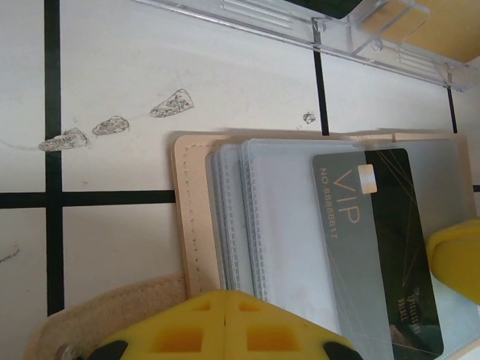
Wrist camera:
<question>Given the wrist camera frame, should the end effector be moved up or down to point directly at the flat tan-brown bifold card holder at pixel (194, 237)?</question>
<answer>Up.</answer>
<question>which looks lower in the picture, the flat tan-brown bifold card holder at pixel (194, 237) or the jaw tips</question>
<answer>The jaw tips.</answer>
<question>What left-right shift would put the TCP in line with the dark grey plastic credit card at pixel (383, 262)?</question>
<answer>6.1 cm to the right.</answer>
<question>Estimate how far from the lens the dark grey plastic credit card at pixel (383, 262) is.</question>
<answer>~12.2 cm.</answer>
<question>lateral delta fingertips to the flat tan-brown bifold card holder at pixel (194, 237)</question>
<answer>0.9 cm to the left.</answer>
